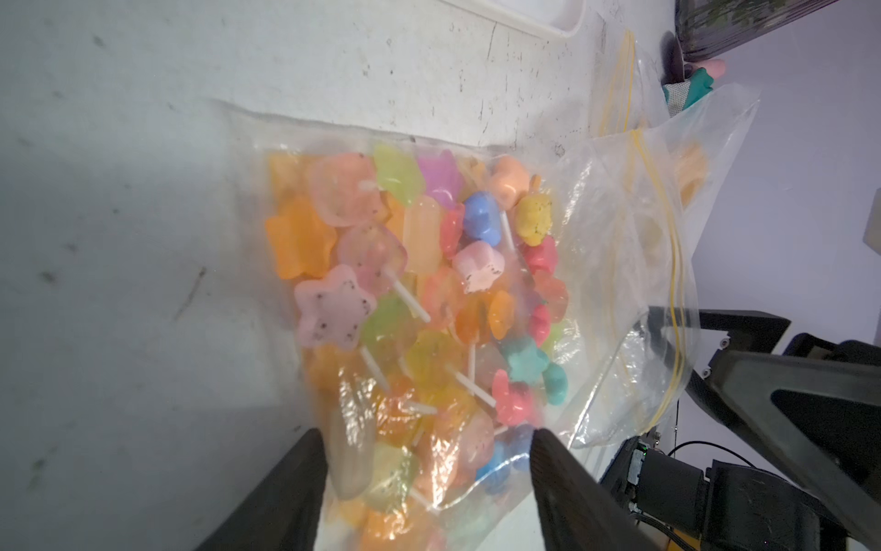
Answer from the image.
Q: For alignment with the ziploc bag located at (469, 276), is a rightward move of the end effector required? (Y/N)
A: Y.
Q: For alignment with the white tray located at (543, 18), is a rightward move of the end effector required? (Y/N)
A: Y.
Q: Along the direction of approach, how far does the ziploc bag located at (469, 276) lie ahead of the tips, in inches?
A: 2.0 inches.
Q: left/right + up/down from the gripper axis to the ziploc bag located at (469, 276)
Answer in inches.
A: 0.6 inches right; 1.2 inches up.
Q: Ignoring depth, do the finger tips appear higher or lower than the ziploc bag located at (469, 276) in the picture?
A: Lower.
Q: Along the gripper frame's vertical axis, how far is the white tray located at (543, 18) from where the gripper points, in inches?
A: 5.0 inches up.
